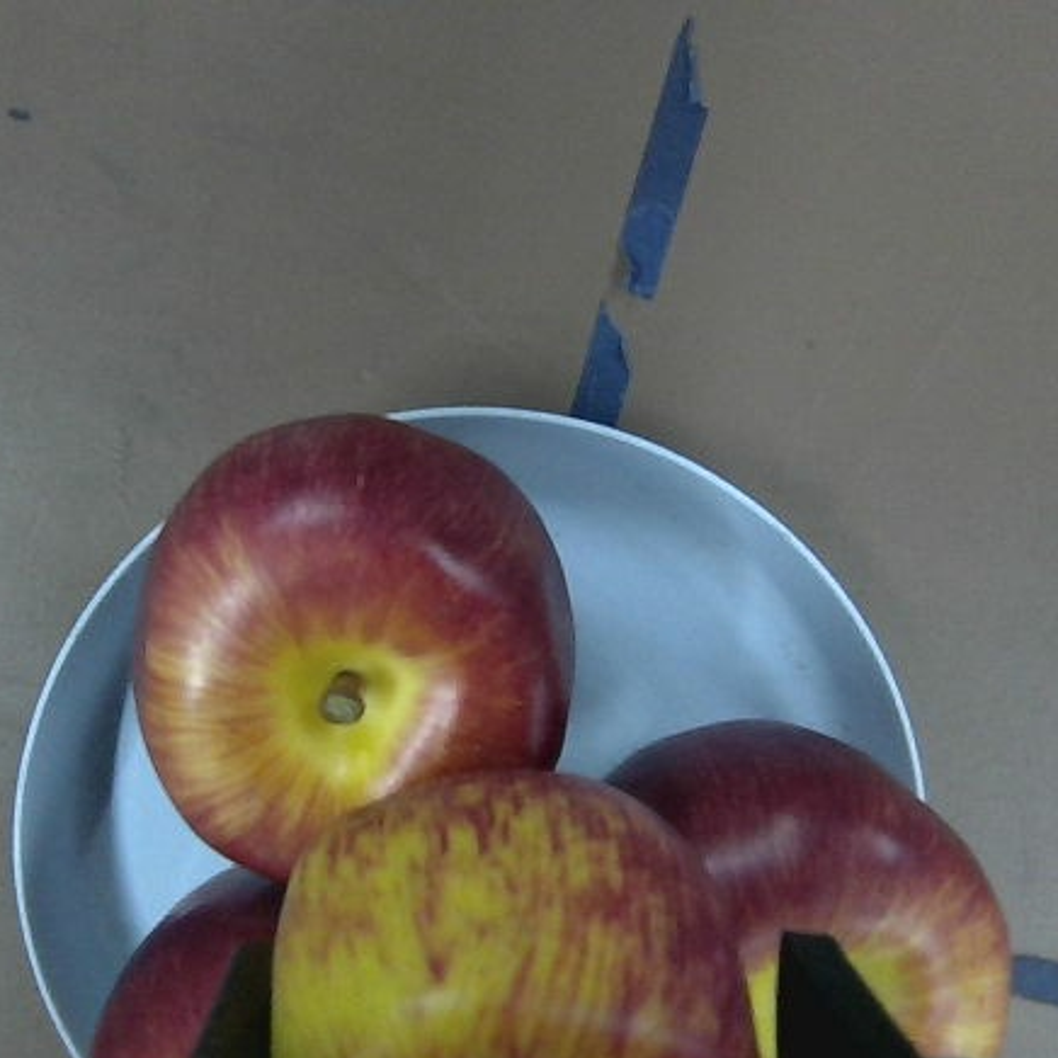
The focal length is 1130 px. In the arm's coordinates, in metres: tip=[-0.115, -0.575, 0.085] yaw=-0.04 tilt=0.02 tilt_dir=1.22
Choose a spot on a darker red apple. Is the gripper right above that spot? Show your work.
Darker red apple: pixel (814, 838)
Spot straight below the gripper: (532, 991)
Offset right in the picture: about 0.044 m
Offset up in the picture: about 0.016 m
Picture right, in the arm's axes = (cos(yaw), sin(yaw)) = (cos(-0.04), sin(-0.04)) = (0.999, -0.040)
Picture up, in the arm's axes = (-sin(yaw), cos(yaw)) = (0.040, 0.999)
Move = offset right * picture right + offset up * picture up = 0.044 * (0.999, -0.040) + 0.016 * (0.040, 0.999) = (0.045, 0.014) m
New position = tip + move = (-0.115, -0.575) + (0.045, 0.014) = (-0.070, -0.561) m
Distance to move = sqrt(0.045^2 + 0.014^2) = 0.047 m
Lined up (within 0.02 m)? 0.047 >= 0.02, so no
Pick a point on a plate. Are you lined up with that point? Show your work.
Plate: pixel (712, 617)
Spot straight below the gripper: (532, 991)
Offset right in the picture: about 0.042 m
Offset up in the picture: about 0.044 m
Picture right, in the arm's axes = (cos(yaw), sin(yaw)) = (cos(-0.04), sin(-0.04)) = (0.999, -0.040)
Picture up, in the arm's axes = (-sin(yaw), cos(yaw)) = (0.040, 0.999)
Move = offset right * picture right + offset up * picture up = 0.042 * (0.999, -0.040) + 0.044 * (0.040, 0.999) = (0.044, 0.042) m
New position = tip + move = (-0.115, -0.575) + (0.044, 0.042) = (-0.071, -0.533) m
Distance to move = sqrt(0.044^2 + 0.042^2) = 0.061 m
Lined up (within 0.02 m)? 0.061 >= 0.02, so no
